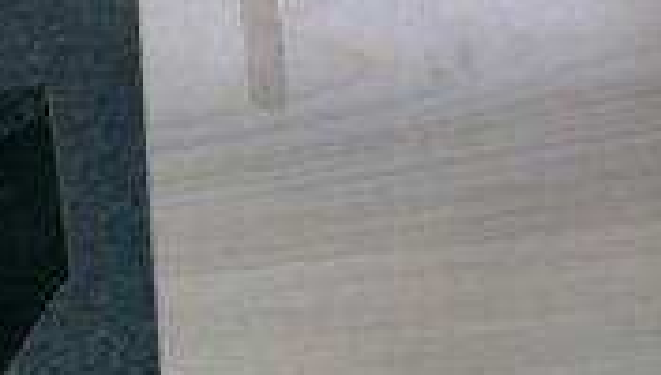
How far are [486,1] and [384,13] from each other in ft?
0.088

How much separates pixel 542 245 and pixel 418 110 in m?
0.046

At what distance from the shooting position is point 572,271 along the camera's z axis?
198 mm

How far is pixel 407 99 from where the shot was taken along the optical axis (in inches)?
8.16

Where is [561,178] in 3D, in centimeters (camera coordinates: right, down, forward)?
(5.8, -0.2, 20.1)

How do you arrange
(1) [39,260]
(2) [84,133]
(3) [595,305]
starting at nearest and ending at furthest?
(1) [39,260] → (3) [595,305] → (2) [84,133]

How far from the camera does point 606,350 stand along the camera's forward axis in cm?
19.5

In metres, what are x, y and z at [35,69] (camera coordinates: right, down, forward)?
(-0.313, -0.129, 0.899)

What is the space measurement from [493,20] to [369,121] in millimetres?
42

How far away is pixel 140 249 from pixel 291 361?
2.253 feet

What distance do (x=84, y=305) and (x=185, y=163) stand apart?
0.698 metres

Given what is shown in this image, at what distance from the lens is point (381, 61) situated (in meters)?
0.209

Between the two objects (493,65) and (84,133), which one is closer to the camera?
(493,65)

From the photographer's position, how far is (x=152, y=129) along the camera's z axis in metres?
0.214

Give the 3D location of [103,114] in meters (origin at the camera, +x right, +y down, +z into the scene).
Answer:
(-0.238, -0.080, 0.885)

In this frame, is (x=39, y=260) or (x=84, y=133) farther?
(x=84, y=133)

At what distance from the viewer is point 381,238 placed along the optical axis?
0.204 m

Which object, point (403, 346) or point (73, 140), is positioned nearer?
point (403, 346)

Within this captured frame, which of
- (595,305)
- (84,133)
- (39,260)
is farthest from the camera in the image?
(84,133)

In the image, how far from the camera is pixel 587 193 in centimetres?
20.0

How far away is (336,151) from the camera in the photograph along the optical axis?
208 mm

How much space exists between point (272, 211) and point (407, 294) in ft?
0.129

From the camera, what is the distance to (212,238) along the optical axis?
0.209 meters
